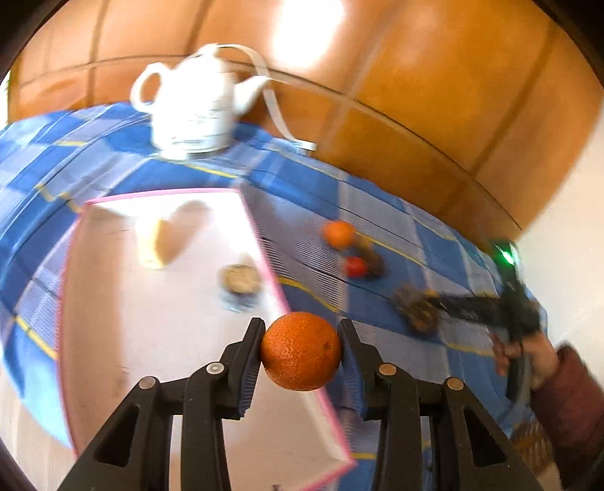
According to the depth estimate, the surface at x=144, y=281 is 17.8 cm from the camera.
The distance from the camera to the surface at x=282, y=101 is 41.8 cm.
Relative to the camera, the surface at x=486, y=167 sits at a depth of 43.6 cm.
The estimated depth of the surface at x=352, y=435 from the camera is 15.9 cm.
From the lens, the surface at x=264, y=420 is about 14.7 cm away.
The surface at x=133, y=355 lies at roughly 13.7 cm from the camera.
